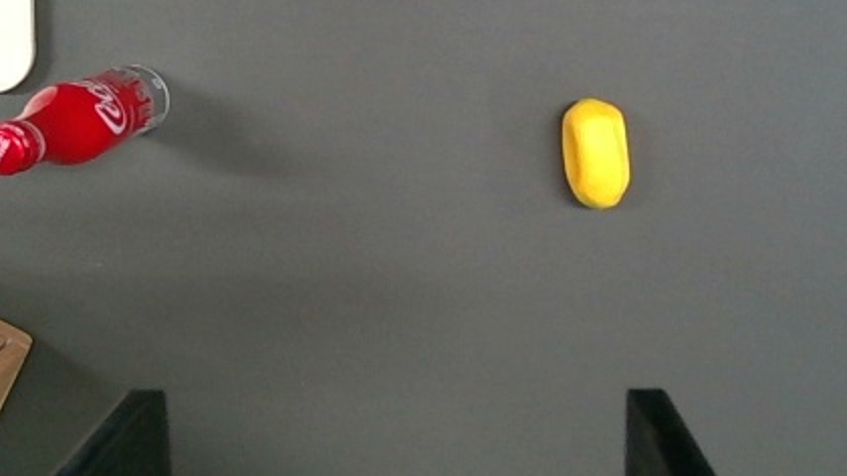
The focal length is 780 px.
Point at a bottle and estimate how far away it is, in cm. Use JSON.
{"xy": [71, 122], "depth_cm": 46.2}
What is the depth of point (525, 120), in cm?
59.5
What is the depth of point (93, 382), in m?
0.639
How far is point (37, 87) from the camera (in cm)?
59.0
